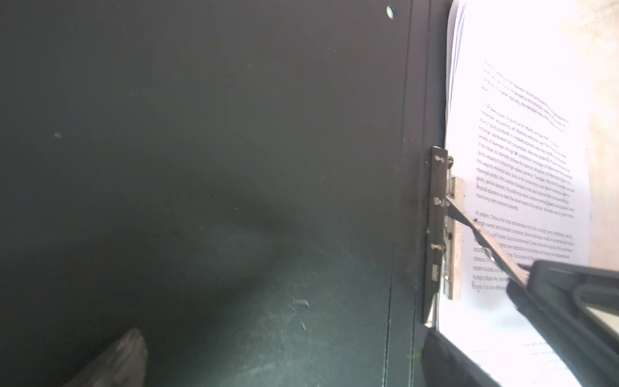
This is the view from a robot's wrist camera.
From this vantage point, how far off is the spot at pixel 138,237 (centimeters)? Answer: 8.8
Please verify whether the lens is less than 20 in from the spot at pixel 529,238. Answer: yes
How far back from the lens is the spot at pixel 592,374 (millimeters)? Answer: 120
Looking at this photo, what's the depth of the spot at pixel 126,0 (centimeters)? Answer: 8.9
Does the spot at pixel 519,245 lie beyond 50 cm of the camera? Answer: no
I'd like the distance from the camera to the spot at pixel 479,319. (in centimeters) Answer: 19.3
